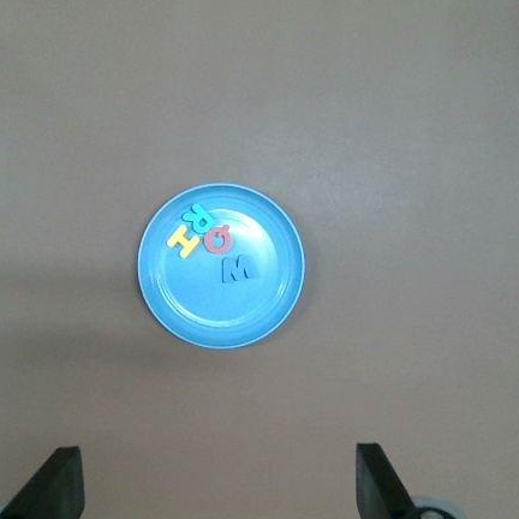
The blue plate measures 0.197 metres across.
The distance between the camera and the blue plate comes out to 0.569 metres.
